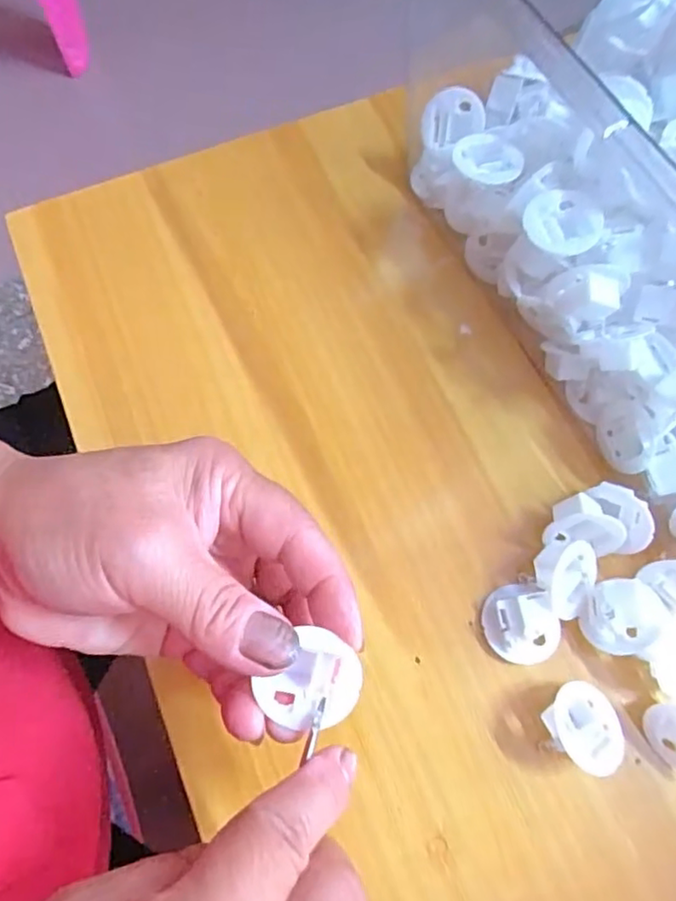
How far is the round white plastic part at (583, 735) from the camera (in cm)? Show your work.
Edges: (553, 699), (624, 758)
True size: about 3.7 cm
Size in pixels = sqrt((624 - 553)^2 + (758 - 699)^2) = 92 px
Focal length: about 620 px
Distance from the camera = focal length * true size / size in pixels = 620 * 3.7 / 92 = 24.9 cm
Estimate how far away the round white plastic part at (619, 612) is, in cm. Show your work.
Edges: (579, 617), (670, 617)
True size: about 3.8 cm
Size in pixels = 670 - 579 = 91 px
Distance from the camera = focal length * true size / size in pixels = 620 * 3.8 / 91 = 25.9 cm
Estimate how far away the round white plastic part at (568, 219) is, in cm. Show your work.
Edges: (521, 223), (604, 223)
True size: about 3.5 cm
Size in pixels = 604 - 521 = 83 px
Distance from the camera = focal length * true size / size in pixels = 620 * 3.5 / 83 = 26.1 cm
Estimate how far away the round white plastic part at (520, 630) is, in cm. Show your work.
Edges: (480, 625), (561, 625)
True size: about 3.4 cm
Size in pixels = 561 - 480 = 81 px
Distance from the camera = focal length * true size / size in pixels = 620 * 3.4 / 81 = 26.0 cm
